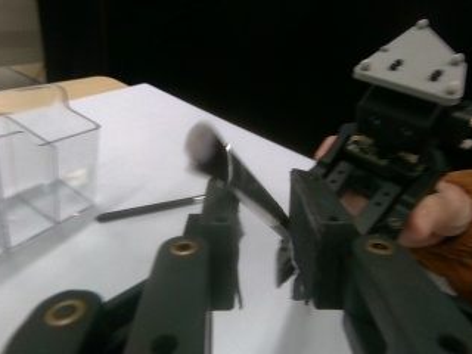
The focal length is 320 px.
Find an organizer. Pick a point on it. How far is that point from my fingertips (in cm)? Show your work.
Where the fingertips would meet: at (260, 198), depth: about 11.4 cm
Organizer: at (8, 162), depth: about 20.7 cm
Ahead = object depth - fingertip depth = 20.7 - 11.4 = 9.3 cm
Right of the fingertips: about -15.7 cm
Down from the fingertips: about -1.7 cm
Distance = sqrt(ahead^2 + right^2 + down^2) = sqrt(9.3^2 + (-15.7)^2 + (-1.7)^2) = 18.3 cm
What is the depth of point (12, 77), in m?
1.393
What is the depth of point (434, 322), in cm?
4.8
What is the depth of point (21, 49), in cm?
138.9
